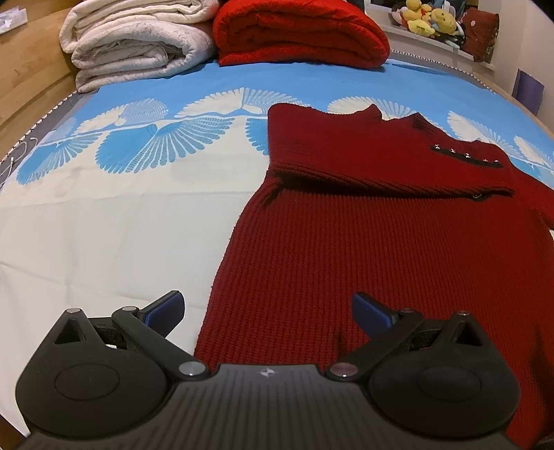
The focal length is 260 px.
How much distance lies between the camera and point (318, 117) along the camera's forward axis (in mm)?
377

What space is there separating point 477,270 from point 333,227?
179 millimetres

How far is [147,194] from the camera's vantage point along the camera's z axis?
0.309 meters

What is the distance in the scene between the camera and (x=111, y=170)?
1.147ft

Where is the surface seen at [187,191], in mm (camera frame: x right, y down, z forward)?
(-104, -49, 309)

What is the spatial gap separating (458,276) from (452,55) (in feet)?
4.941

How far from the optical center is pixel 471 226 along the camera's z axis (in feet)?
0.841

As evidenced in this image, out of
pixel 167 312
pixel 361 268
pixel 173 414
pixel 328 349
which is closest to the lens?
pixel 173 414

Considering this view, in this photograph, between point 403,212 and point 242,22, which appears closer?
point 403,212

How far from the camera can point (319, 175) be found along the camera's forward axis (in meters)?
0.277

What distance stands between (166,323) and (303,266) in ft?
0.467

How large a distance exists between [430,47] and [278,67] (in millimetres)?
1017

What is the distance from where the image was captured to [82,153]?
0.397m

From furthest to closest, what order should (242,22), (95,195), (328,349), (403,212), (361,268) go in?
(242,22) → (95,195) → (403,212) → (361,268) → (328,349)

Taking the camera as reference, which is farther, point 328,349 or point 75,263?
point 75,263

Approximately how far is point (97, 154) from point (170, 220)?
26.8 centimetres

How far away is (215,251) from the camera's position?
0.252 meters

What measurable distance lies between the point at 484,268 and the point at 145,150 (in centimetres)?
51.0

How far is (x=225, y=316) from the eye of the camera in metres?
0.197

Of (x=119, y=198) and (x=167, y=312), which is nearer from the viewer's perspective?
(x=167, y=312)

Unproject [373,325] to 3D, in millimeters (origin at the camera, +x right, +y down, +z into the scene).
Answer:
(49, 44, 109)

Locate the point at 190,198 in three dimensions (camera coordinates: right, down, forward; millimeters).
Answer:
(-97, -40, 302)

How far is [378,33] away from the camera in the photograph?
1.933 ft
